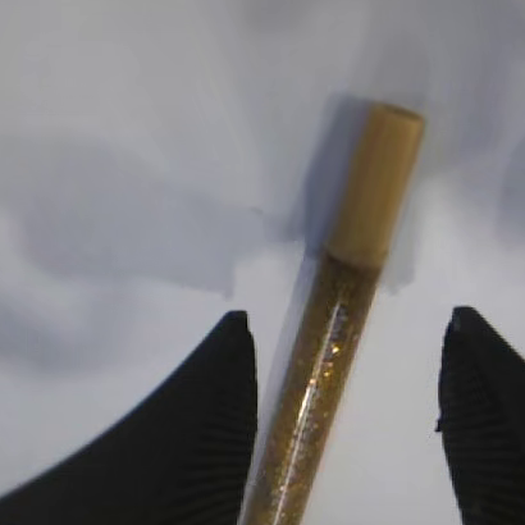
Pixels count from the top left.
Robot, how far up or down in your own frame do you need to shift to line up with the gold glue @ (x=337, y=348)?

down by 1.7 centimetres

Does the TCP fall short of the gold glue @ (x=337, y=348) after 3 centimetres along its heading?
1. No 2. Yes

1

